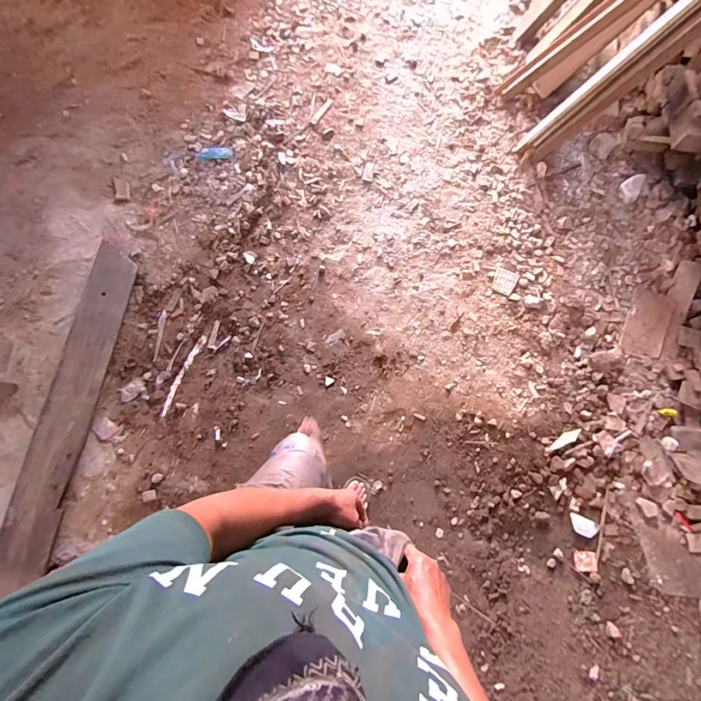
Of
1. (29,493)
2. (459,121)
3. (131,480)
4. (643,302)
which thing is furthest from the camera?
(459,121)

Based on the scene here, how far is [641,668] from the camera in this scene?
1.30m

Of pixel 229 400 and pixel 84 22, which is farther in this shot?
pixel 84 22

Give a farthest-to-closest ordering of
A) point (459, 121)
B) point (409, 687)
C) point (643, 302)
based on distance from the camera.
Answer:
point (459, 121) → point (643, 302) → point (409, 687)

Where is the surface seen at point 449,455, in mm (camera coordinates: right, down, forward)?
(389, 413, 1450)

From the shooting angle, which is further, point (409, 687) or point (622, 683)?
point (622, 683)

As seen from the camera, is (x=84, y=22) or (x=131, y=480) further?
(x=84, y=22)

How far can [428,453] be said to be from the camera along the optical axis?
1.45 meters

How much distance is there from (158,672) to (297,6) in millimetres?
2546

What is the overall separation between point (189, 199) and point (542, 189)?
1603 mm

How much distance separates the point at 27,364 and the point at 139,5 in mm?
1732

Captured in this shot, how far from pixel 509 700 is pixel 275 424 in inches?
49.41

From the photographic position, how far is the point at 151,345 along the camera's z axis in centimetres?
151.8

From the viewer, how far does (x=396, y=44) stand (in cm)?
186.8

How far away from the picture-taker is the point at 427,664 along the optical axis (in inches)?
11.36

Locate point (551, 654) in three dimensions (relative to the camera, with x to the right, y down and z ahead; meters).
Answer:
(0.711, 1.072, 1.300)

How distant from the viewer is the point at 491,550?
139.3cm

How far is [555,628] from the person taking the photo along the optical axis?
4.345 ft

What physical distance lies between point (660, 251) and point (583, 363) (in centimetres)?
65.6

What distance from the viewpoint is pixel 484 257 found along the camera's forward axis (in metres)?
1.63

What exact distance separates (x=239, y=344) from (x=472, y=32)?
77.46 inches

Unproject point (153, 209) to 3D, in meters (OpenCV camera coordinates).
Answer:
(-0.857, -0.615, 1.608)

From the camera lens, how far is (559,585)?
4.476ft
